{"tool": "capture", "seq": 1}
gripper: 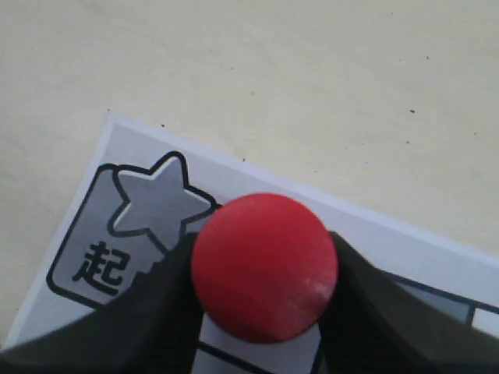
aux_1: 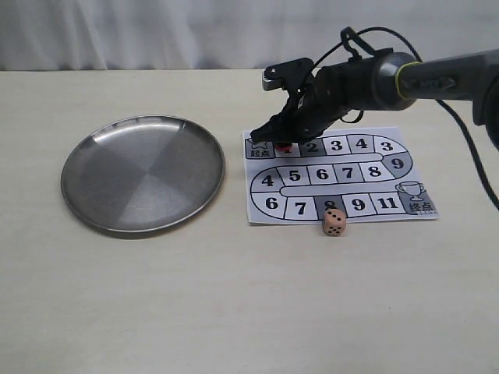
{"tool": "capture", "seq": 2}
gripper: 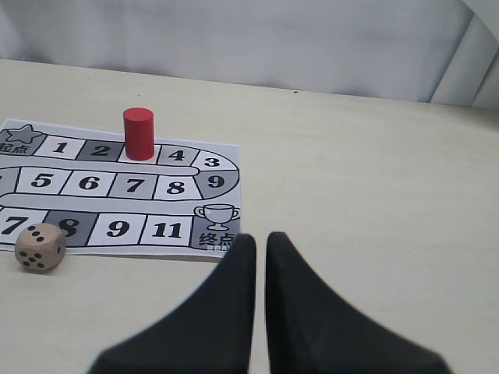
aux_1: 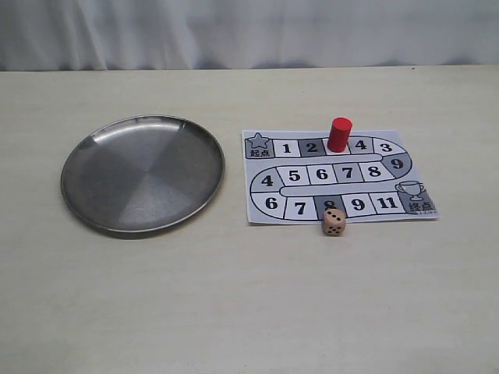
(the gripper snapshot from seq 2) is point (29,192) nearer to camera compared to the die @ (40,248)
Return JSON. {"answer": false}
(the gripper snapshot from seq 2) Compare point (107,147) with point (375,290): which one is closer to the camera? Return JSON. {"answer": "point (375,290)"}
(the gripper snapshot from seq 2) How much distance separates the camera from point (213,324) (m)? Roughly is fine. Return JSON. {"answer_m": 0.07}
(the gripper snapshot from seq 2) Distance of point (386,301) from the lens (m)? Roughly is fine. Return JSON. {"answer_m": 0.34}
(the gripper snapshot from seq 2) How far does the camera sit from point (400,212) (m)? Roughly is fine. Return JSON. {"answer_m": 0.45}
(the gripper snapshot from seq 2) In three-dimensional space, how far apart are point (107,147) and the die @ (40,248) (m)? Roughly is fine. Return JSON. {"answer_m": 0.19}
